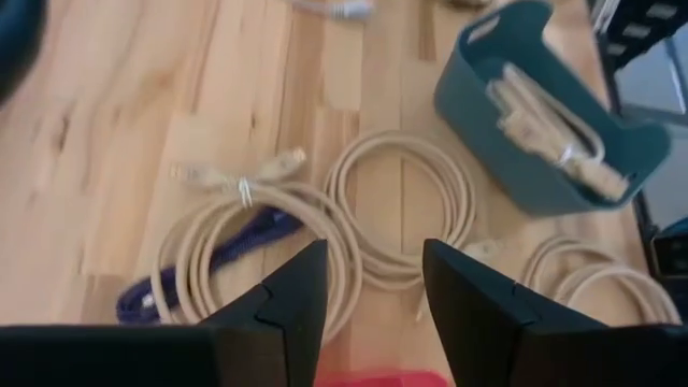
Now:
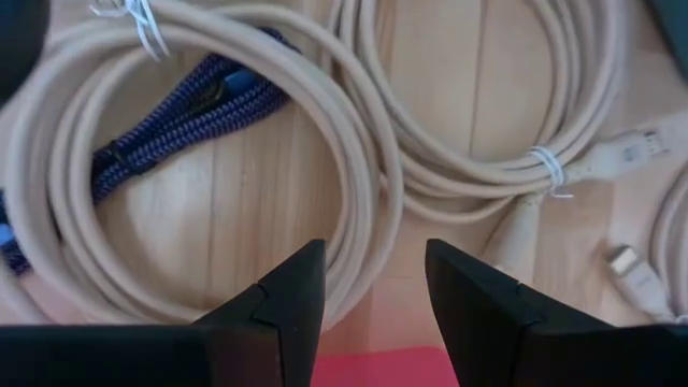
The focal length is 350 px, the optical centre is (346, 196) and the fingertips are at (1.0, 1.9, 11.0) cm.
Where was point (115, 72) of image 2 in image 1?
[228, 215]
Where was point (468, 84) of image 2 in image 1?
[397, 216]
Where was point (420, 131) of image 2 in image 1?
[371, 240]
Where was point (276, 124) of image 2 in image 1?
[297, 237]
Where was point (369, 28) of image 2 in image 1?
[342, 189]
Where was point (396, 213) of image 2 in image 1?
[359, 281]
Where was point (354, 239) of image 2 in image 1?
[337, 294]
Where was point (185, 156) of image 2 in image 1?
[250, 254]
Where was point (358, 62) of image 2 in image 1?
[338, 207]
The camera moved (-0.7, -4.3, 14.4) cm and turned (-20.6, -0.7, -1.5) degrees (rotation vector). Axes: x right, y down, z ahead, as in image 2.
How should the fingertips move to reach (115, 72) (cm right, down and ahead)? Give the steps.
In image 1: (228, 215)
Lens distortion: small
Corrected for the turn = (228, 215) rotated by (20.6, 0.7, 1.5) degrees = (228, 83)
Shift in x = 228 − 115 = 113 px
Pixels from centre = 228 − 346 = -118 px
Depth = (focal length × move right − pixels from centre × move ahead) ÷ shift = (350 × (-0.7) − (-118) × 14.4) ÷ 113 = (-245 − (-1699.2)) ÷ 113 = 1454.2 ÷ 113 = 12.9 cm
Right of the camera ≈ -8.6 cm
Down from the camera ≈ -4.7 cm
From the fingertips = (right, down, depth) − fingertips = (-8.6, -4.7, 12.9) − (1.0, 1.9, 11.0) = (-9.6, -6.6, 1.9) cm
Would closing now pinch that exact spot? no
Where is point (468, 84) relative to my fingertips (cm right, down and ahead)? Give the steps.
In image 1: (397, 216)
Lens distortion: small
Corrected for the turn = (397, 216) rotated by (20.6, 0.7, 1.5) degrees = (405, 88)
Shift in x = 405 − 468 = -63 px
Pixels from centre = 405 − 346 = 59 px
Depth = (focal length × move right − pixels from centre × move ahead) ÷ shift = (350 × (-0.7) − 59 × 14.4) ÷ (-63) = (-245 − 849.6) ÷ (-63) = -1094.6 ÷ (-63) = 17.4 cm
Right of the camera = (x − centre x) × depth ÷ focal length = (468 − 346) × 17.4 ÷ 350 = 6.1 cm
Down from the camera = (y − centre y) × depth ÷ focal length = (84 − 196) × 17.4 ÷ 350 = -5.6 cm
From the fingertips = (right, down, depth) − fingertips = (6.1, -5.6, 17.4) − (1.0, 1.9, 11.0) = (5.1, -7.5, 6.4) cm
Would closing now pinch that exact spot? no
